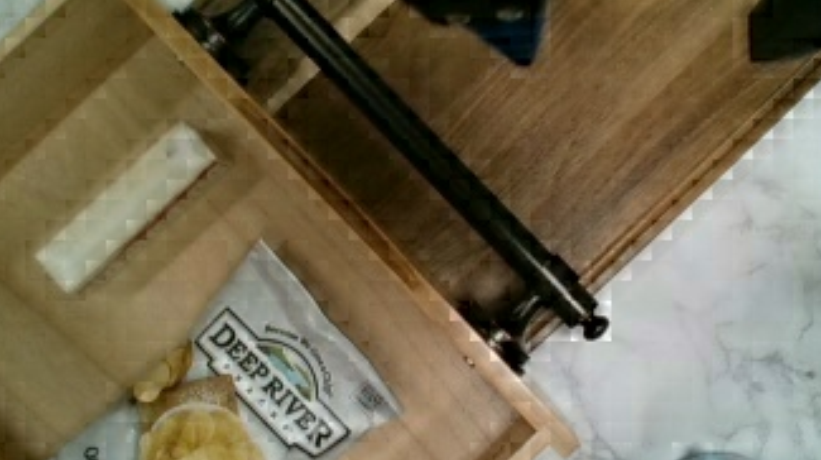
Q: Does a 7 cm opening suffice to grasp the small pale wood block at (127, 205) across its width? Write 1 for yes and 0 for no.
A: 1
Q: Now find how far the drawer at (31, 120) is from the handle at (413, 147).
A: It's about 22.6 cm.
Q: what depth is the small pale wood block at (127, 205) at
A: Roughly 44.6 cm from the viewpoint.
